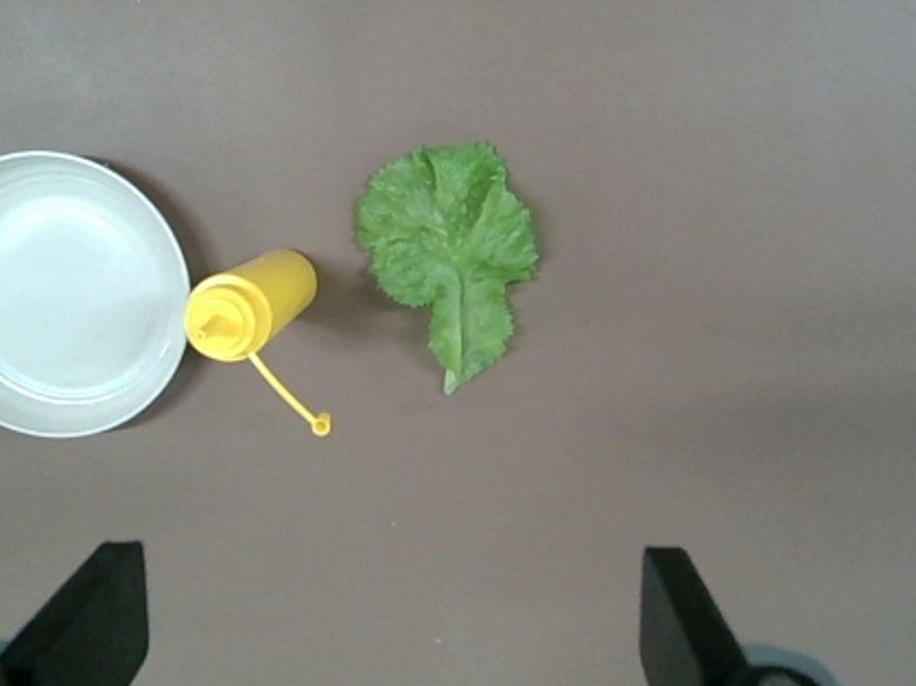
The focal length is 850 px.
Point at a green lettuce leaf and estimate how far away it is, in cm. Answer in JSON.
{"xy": [444, 232], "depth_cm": 56.7}
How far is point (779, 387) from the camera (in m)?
0.592
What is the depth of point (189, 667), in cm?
63.7
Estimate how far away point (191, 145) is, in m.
0.583
